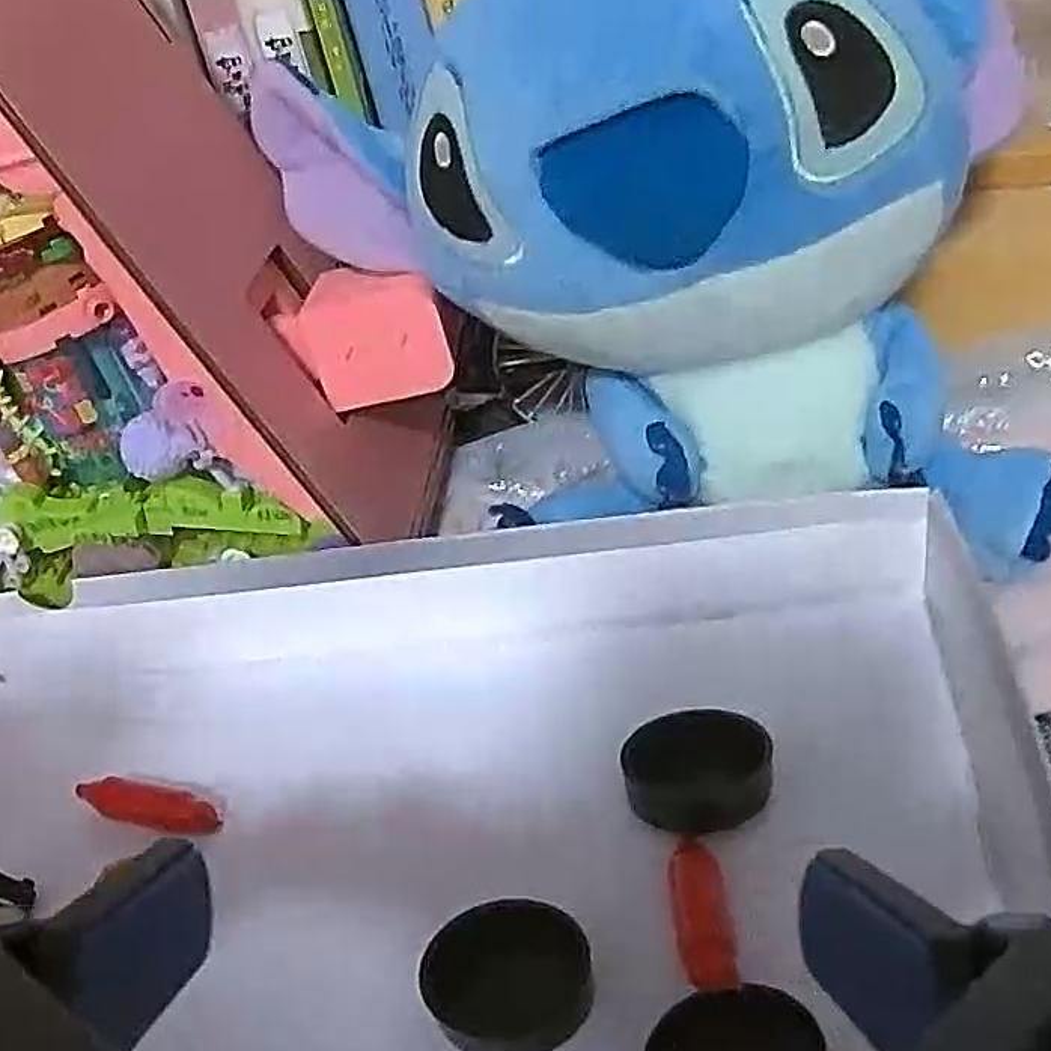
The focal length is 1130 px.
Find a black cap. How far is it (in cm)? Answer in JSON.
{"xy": [508, 979], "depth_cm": 20.9}
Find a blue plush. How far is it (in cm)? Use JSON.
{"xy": [681, 158], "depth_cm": 22.7}
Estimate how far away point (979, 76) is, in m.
0.26
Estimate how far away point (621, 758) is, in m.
0.25
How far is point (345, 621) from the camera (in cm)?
30.5
